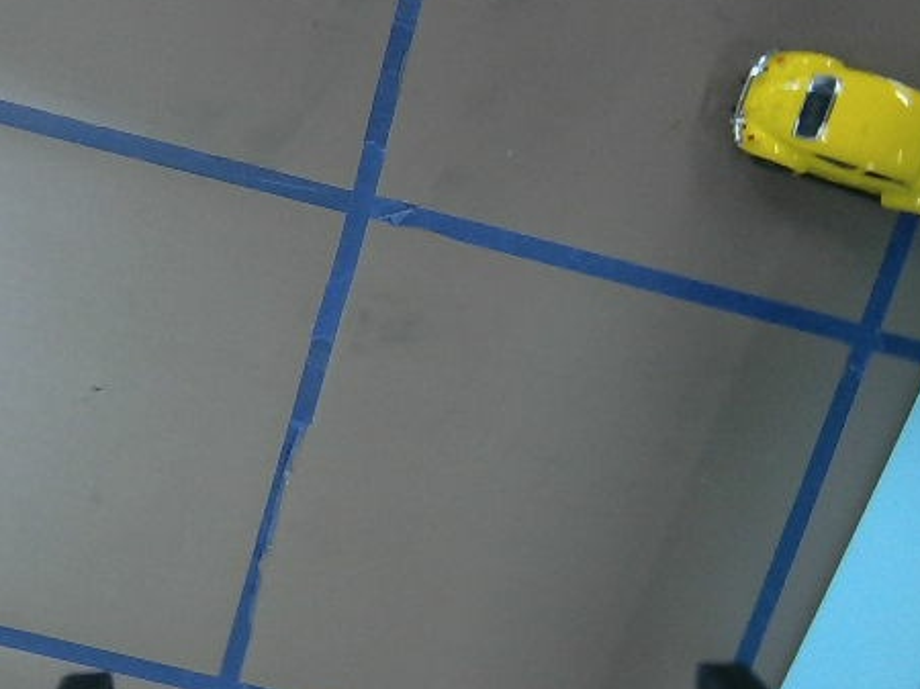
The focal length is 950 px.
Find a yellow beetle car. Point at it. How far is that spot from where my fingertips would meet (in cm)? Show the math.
Where the fingertips would meet: pixel (399, 688), depth: about 16.0 cm
Yellow beetle car: pixel (812, 115), depth: about 37.7 cm
Ahead = object depth - fingertip depth = 37.7 - 16.0 = 21.7 cm
Right of the fingertips: about 18.0 cm
Down from the fingertips: about -14.9 cm
Total distance = sqrt(ahead^2 + right^2 + down^2) = sqrt(21.7^2 + 18.0^2 + (-14.9)^2) = 31.9 cm
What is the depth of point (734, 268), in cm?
42.2
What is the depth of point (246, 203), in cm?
41.5
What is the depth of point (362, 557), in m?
0.446
